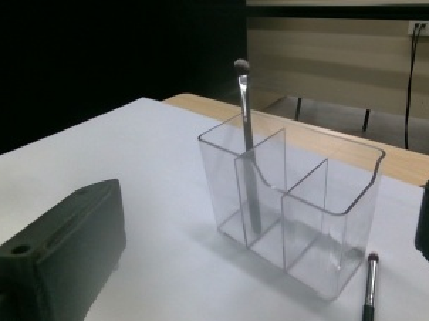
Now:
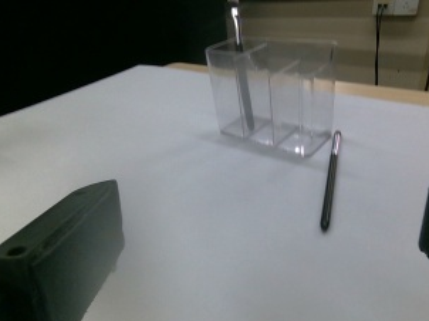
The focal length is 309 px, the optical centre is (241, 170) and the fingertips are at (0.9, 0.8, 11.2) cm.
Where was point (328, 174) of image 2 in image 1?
out of view
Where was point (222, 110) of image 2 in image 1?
[218, 193]
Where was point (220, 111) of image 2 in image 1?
[217, 195]
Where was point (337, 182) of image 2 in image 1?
out of view
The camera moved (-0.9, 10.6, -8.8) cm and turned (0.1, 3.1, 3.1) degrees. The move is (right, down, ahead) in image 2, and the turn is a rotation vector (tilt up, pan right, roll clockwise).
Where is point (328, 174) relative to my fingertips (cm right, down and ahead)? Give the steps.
In image 1: out of view, so can't triangulate
Depth ≈ 28.5 cm
Right of the camera = (x − centre x) × depth ÷ focal length = (328 − 241) × 28.5 ÷ 309 = 8.0 cm
Down from the camera = (y − centre y) × depth ÷ focal length = (174 − 170) × 28.5 ÷ 309 = 0.4 cm
Offset = (right, down, depth) − fingertips = (8.0, 0.4, 28.5) − (0.9, 0.8, 11.2) = (7.1, -0.4, 17.3) cm
Between the fingers? no
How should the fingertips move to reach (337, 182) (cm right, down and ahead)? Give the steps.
In image 1: out of view, so can't triangulate
Depth ≈ 28.0 cm
Right of the camera = (x − centre x) × depth ÷ focal length = (337 − 241) × 28.0 ÷ 309 = 8.7 cm
Down from the camera = (y − centre y) × depth ÷ focal length = (182 − 170) × 28.0 ÷ 309 = 1.1 cm
Offset = (right, down, depth) − fingertips = (8.7, 1.1, 28.0) − (0.9, 0.8, 11.2) = (7.8, 0.3, 16.8) cm
Between the fingers? no
